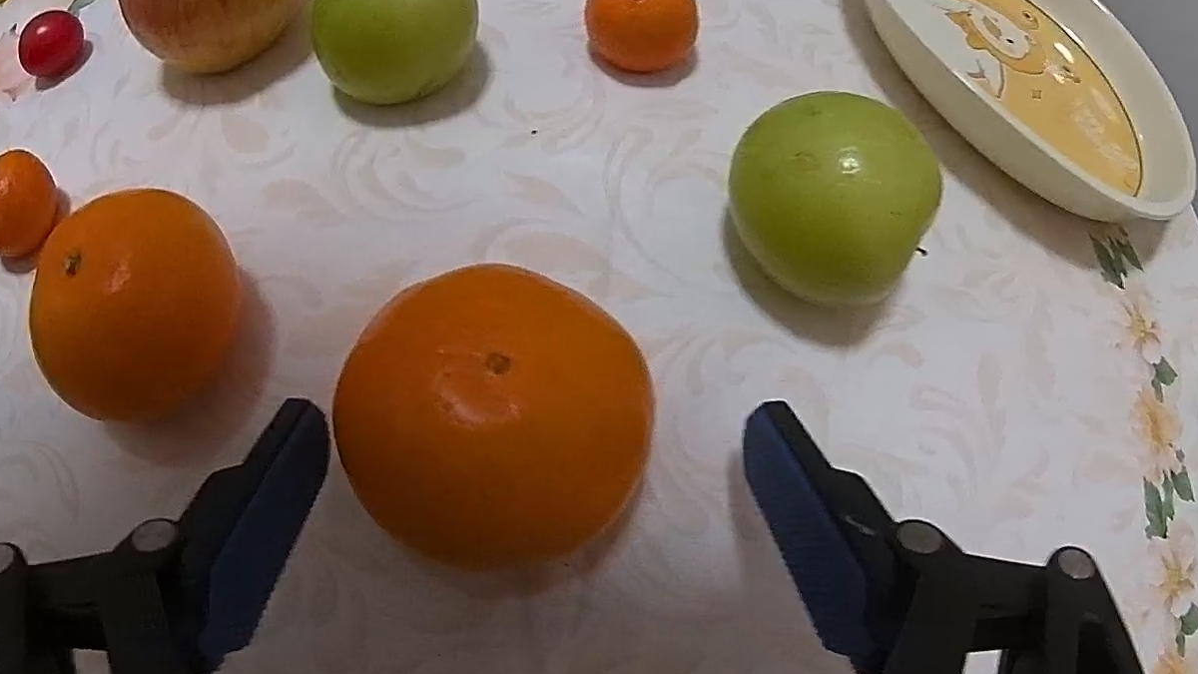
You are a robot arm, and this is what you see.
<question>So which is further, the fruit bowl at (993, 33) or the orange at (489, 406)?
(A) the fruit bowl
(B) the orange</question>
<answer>A</answer>
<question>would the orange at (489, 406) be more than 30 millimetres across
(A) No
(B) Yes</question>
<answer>B</answer>
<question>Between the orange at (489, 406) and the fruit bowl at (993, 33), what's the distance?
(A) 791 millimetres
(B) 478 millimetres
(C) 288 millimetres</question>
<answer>C</answer>
